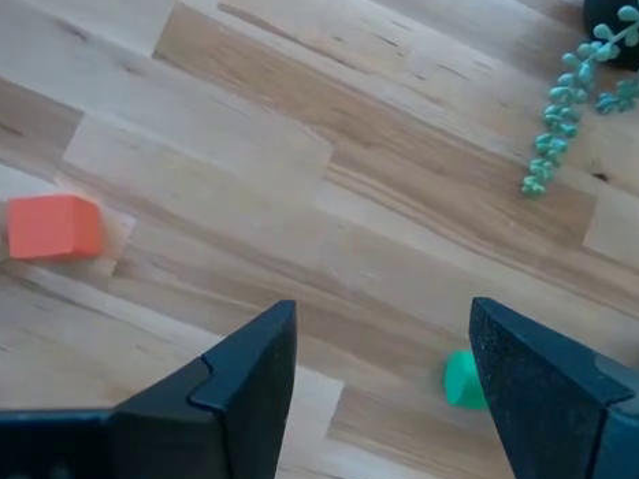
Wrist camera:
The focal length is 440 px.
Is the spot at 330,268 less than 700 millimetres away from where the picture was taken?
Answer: yes
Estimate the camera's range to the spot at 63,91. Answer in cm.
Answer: 25.8
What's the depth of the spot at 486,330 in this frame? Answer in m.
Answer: 0.093
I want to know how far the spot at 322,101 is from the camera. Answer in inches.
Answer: 10.6
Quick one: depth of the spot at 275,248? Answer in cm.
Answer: 26.1
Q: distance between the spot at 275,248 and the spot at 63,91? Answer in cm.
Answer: 14.9
